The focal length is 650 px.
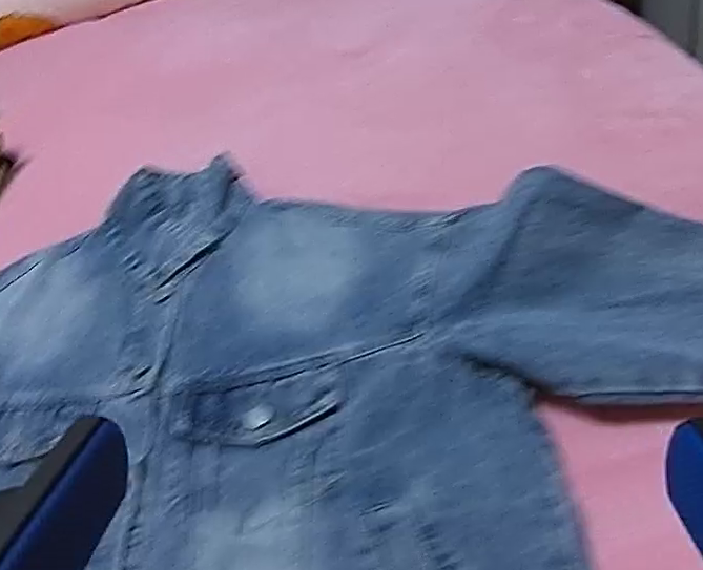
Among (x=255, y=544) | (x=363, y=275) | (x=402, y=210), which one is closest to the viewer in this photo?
(x=255, y=544)

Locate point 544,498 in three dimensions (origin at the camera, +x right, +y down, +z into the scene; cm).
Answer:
(9.9, 11.3, 31.3)

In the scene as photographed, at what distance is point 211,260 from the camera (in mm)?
557

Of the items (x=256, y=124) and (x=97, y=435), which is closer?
(x=97, y=435)

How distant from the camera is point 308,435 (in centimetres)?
39.1

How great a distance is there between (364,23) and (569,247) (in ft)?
2.074

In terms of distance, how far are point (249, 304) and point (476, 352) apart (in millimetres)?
197

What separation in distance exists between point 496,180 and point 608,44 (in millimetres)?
333

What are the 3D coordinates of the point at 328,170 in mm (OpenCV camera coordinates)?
(-24, -114, 640)

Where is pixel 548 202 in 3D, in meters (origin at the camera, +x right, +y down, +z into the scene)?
(0.140, -0.058, 0.442)

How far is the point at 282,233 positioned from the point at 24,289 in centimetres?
26.3

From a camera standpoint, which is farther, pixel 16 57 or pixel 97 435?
pixel 16 57

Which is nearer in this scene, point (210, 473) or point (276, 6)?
point (210, 473)

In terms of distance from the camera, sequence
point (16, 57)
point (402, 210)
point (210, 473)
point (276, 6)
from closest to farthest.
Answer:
point (210, 473)
point (402, 210)
point (276, 6)
point (16, 57)

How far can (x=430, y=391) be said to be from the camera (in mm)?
393

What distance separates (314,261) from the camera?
0.531 m

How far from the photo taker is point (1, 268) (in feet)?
2.077

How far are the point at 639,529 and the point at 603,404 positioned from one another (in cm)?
8.8

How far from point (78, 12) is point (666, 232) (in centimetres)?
130.4

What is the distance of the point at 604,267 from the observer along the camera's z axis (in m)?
0.436

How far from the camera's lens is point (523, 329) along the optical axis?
1.303 feet

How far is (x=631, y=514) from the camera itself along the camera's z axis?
0.307 metres

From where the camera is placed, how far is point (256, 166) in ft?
2.211
